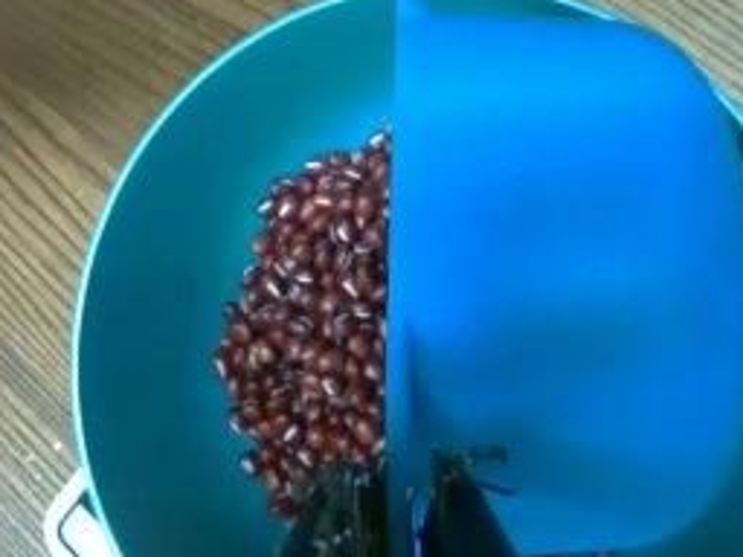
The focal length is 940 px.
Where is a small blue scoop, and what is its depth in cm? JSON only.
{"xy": [576, 288], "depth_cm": 11.3}
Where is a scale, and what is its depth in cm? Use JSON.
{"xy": [76, 546], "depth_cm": 29.8}
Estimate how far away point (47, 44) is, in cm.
34.7
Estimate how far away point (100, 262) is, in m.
0.221
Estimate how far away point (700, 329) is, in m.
0.117
